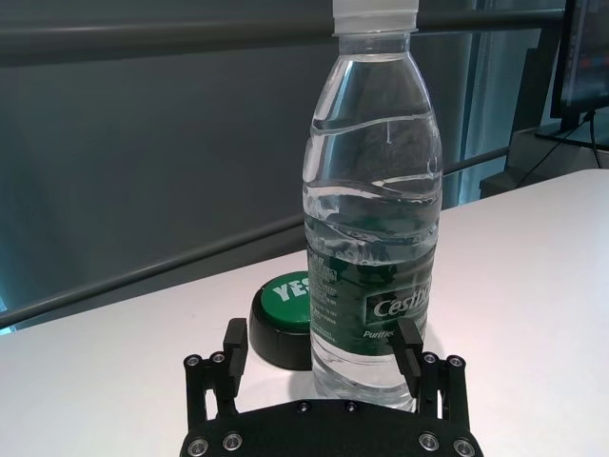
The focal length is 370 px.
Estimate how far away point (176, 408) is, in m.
0.240
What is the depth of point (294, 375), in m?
0.258
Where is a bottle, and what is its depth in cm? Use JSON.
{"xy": [374, 208], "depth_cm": 14.9}
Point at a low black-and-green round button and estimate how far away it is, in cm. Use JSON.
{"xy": [282, 303], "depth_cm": 26.6}
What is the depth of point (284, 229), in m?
0.779
